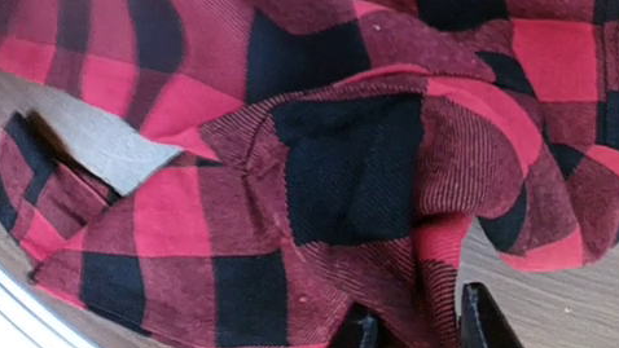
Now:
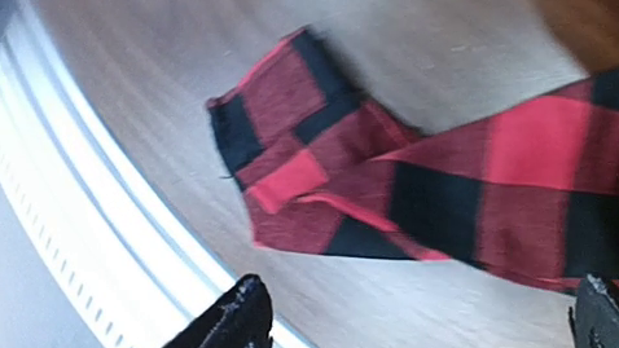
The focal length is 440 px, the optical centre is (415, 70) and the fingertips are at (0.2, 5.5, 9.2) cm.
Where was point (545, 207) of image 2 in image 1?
[195, 276]
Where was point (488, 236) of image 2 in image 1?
[152, 306]
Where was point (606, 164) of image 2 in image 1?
[235, 225]
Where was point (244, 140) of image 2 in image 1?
[6, 207]
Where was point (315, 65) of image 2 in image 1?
[21, 144]
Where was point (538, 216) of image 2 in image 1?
[190, 285]
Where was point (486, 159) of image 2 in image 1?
[136, 236]
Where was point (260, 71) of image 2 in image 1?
out of view
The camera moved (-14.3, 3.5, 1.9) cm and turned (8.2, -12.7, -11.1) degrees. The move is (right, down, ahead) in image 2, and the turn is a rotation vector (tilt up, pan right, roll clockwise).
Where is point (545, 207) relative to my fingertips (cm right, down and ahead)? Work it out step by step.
Same point in image 1: (195, 276)
Lens distortion: too large to triangulate
Depth by eye ~ 17.3 cm
Right of the camera ~ 5.5 cm
Down from the camera ~ 5.8 cm
Offset = (right, down, depth) - fingertips = (5.5, 5.8, 17.3) - (0.2, 5.5, 9.2) = (5.3, 0.3, 8.1) cm
Between the fingers? no
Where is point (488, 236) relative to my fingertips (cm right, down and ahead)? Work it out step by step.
Same point in image 1: (152, 306)
Lens distortion: too large to triangulate
Depth by eye ~ 17.4 cm
Right of the camera ~ 3.1 cm
Down from the camera ~ 7.0 cm
Offset = (right, down, depth) - fingertips = (3.1, 7.0, 17.4) - (0.2, 5.5, 9.2) = (2.9, 1.5, 8.2) cm
Between the fingers? no
